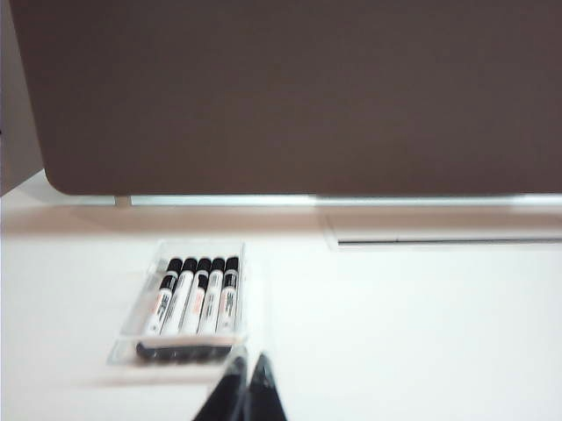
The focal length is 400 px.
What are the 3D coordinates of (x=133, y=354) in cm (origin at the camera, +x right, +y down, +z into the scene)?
(-13.1, 12.1, 33.7)

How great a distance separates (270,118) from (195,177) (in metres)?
0.14

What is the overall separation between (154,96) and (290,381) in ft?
1.34

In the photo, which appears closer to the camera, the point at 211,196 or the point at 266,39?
the point at 266,39

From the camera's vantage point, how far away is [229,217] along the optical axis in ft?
1.97

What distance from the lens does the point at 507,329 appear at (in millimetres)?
382

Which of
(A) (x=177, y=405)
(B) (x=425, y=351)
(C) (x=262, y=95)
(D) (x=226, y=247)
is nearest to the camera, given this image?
(A) (x=177, y=405)

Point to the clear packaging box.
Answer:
(131, 340)

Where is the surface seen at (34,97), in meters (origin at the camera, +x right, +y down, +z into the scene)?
(-0.335, -0.151, 0.528)

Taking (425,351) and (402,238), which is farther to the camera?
(402,238)

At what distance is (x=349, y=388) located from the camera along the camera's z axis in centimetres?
31.2

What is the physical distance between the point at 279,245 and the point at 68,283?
24.6 centimetres

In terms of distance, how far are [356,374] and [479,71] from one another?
1.513 feet

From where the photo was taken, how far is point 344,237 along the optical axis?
0.55 meters

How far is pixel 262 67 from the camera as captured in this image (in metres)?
0.54

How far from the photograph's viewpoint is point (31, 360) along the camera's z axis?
1.077 feet

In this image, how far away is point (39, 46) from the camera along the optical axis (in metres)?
0.50

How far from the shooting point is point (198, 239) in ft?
1.75
